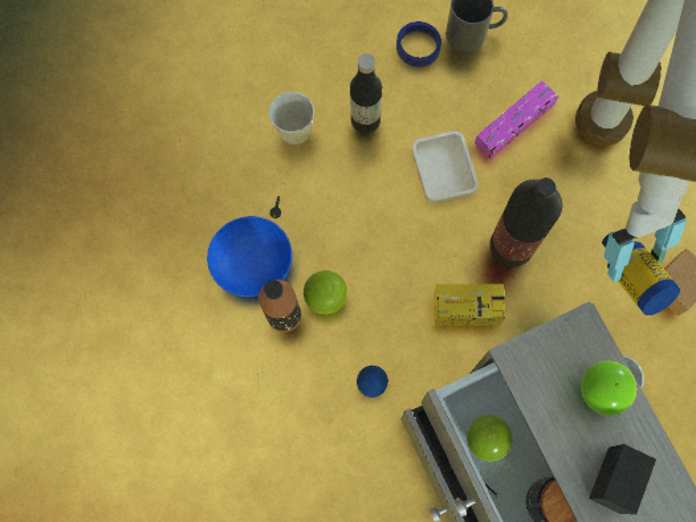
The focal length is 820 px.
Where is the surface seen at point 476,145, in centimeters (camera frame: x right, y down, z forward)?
(25.8, -23.3, 162.7)

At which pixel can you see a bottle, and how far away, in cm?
(525, 221), 133.3 cm

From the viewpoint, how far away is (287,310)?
4.577 feet

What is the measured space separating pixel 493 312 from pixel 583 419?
12.94 inches

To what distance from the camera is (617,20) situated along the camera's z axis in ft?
5.600

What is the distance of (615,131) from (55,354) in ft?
3.753

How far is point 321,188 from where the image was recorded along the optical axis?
5.282 feet

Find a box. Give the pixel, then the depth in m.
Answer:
[468, 304], 1.468 m

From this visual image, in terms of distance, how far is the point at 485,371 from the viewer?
4.055ft

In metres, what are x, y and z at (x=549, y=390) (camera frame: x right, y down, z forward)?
(0.296, 0.190, 1.189)

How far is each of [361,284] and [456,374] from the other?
246mm

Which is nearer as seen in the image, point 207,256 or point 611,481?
point 611,481

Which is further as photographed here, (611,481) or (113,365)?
(113,365)

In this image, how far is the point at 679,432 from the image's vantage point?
1466 millimetres

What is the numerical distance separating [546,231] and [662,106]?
0.391 m

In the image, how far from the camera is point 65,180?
1623mm

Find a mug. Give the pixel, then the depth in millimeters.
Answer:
(471, 11), 1688 millimeters

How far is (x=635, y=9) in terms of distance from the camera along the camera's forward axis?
171.4 centimetres

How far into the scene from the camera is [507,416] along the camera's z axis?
132.3cm
